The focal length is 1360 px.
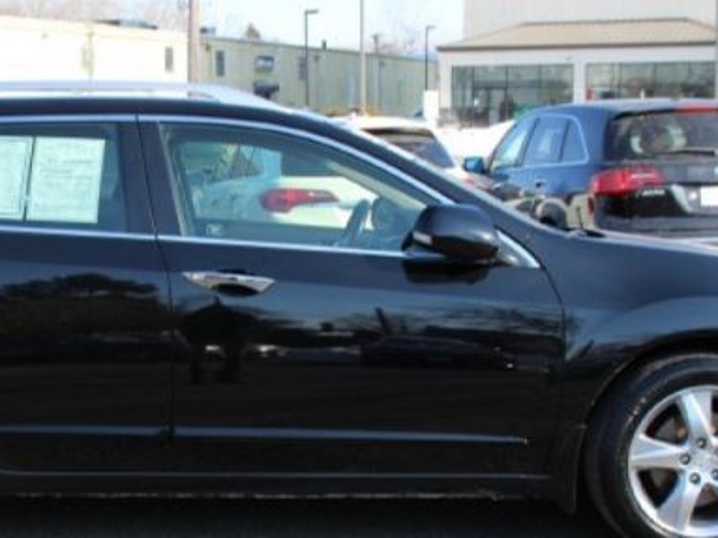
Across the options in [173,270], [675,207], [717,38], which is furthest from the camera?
[717,38]

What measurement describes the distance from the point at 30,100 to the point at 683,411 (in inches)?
104

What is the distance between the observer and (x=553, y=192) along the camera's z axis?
1044cm

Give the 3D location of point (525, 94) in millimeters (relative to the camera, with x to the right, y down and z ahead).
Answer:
(8526, -8970, 72074)

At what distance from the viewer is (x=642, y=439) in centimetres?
494

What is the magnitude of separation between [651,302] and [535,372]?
477 mm

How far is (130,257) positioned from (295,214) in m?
0.62

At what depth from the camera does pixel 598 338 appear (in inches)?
193

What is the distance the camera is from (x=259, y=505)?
219 inches

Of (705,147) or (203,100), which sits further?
(705,147)

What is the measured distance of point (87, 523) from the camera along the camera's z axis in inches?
208

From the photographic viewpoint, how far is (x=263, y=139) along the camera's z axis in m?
5.04

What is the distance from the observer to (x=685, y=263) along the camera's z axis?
16.6ft

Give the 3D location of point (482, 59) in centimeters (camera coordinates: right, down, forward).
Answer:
(638, -1094, 7275)

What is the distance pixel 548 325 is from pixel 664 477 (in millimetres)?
720

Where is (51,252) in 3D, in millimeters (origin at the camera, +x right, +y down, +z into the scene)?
(-1102, -62, 4825)

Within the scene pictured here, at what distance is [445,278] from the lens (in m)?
4.91

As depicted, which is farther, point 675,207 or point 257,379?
point 675,207

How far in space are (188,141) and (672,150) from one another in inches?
220

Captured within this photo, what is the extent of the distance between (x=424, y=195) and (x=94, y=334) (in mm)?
1292

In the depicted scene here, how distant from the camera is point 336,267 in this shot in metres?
4.87

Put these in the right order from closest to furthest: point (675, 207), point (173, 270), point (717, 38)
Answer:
point (173, 270)
point (675, 207)
point (717, 38)

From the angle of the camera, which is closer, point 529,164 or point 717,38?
point 529,164
